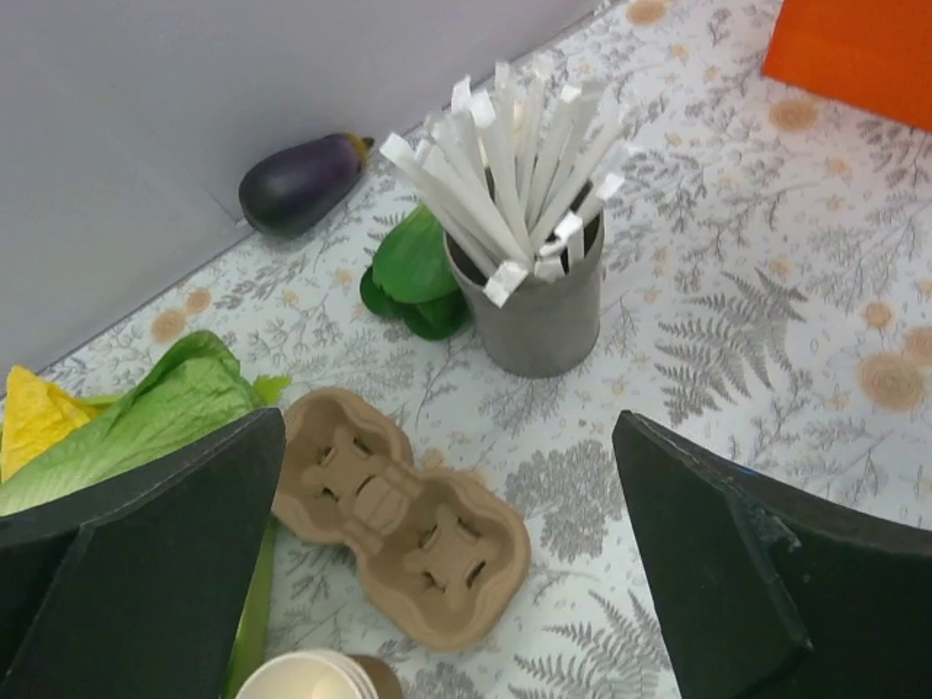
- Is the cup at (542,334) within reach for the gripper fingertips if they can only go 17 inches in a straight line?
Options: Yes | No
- Yes
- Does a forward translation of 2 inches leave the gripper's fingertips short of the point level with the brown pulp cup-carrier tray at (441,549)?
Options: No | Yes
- Yes
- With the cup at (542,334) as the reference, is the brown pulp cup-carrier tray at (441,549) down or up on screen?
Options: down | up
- down
